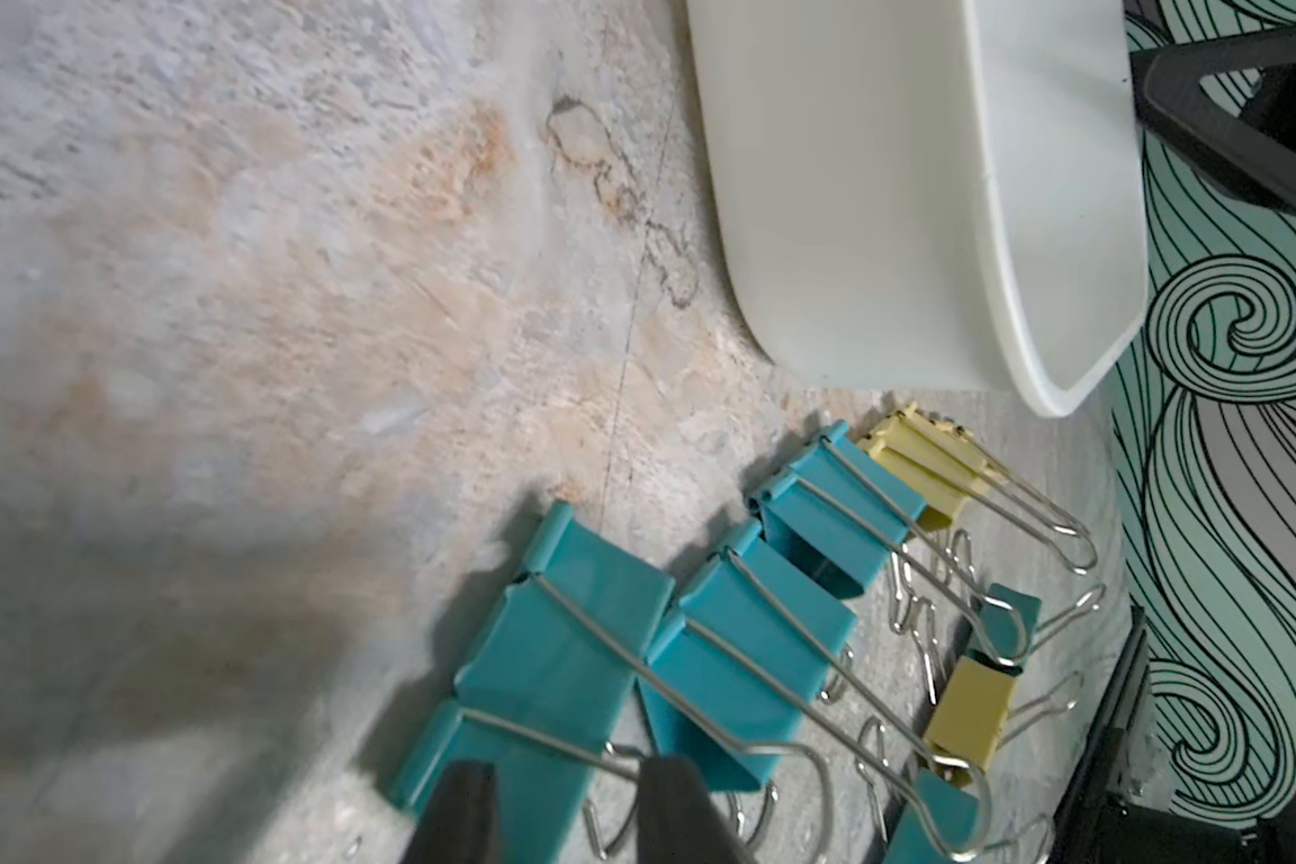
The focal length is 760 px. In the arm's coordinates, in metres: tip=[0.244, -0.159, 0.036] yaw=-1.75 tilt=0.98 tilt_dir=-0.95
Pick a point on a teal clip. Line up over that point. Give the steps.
Teal clip: pixel (556, 674)
Where the gripper would land: (439, 749)
Offset right in the picture ≈ 0.016 m
Offset up in the picture ≈ 0.009 m
Picture right, in the arm's axes = (cos(yaw), sin(yaw)) = (cos(-1.75), sin(-1.75)) = (-0.178, -0.984)
Picture up, in the arm's axes = (-sin(yaw), cos(yaw)) = (0.984, -0.178)
Move = offset right · picture right + offset up · picture up = 0.016 · (-0.178, -0.984) + 0.009 · (0.984, -0.178) = (0.006, -0.017) m
Goal = tip + move = (0.244, -0.159) + (0.006, -0.017) = (0.250, -0.176) m
Distance to move = √(0.006² + (-0.017)²) = 0.018 m
Lined up already (within 0.02 m)? 0.018 < 0.02, so yes
